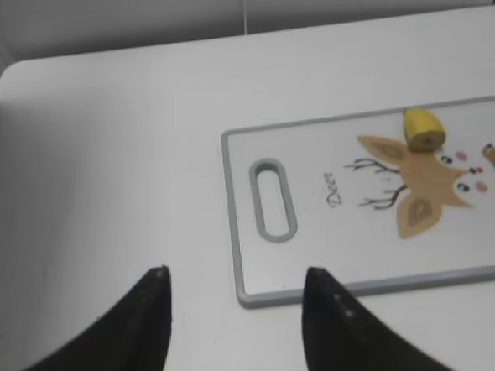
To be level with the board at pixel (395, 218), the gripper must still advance 0.267 m.
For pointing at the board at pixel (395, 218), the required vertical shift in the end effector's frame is down.
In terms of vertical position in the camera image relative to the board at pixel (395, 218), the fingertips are further down.
